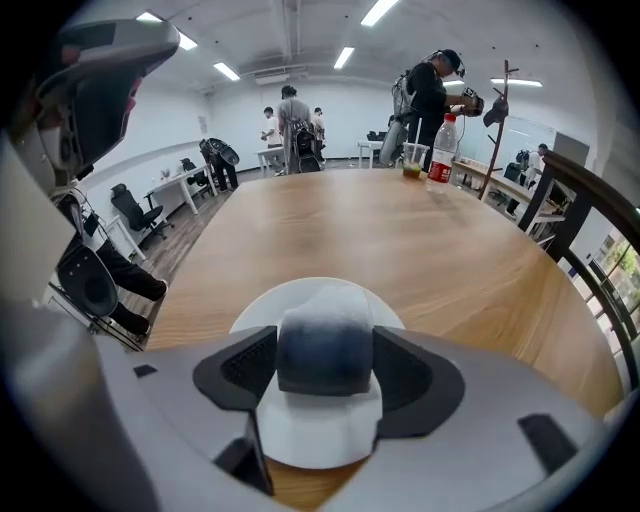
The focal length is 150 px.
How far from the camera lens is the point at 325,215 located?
12.31 inches

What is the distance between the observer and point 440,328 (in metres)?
0.128

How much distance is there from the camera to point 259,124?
12.997 feet

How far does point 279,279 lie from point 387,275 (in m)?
0.141

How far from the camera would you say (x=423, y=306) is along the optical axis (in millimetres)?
150

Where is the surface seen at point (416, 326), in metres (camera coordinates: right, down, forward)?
(0.095, 0.075, 0.134)

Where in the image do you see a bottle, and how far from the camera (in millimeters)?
(437, 151), 334 millimeters

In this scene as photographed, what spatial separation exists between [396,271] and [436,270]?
62mm

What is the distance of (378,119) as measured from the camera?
14.535 ft

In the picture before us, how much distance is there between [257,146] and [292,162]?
4.055 m

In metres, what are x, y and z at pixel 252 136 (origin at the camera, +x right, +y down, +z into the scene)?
(-2.493, -4.063, 4.176)

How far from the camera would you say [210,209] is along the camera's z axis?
2.438 meters

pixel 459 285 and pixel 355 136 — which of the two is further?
pixel 355 136

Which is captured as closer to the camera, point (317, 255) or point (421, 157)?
point (317, 255)

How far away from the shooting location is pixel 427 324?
134mm

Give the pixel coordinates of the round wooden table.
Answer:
(420, 251)

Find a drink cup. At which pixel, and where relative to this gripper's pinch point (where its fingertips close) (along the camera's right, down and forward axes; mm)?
(410, 161), offset (320, -391, 354)

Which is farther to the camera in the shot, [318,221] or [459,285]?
[318,221]

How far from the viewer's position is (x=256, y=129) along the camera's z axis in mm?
4049

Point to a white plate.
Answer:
[301,295]

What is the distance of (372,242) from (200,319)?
0.269 meters
